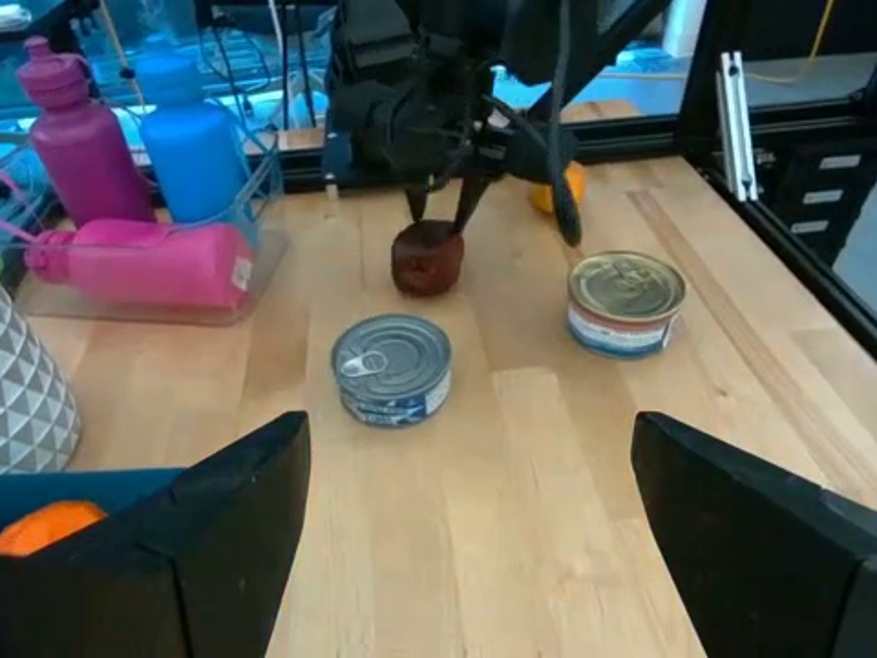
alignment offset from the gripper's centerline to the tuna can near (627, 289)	Right by 15 cm and down by 7 cm
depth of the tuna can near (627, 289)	45 cm
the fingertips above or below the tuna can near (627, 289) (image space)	Below
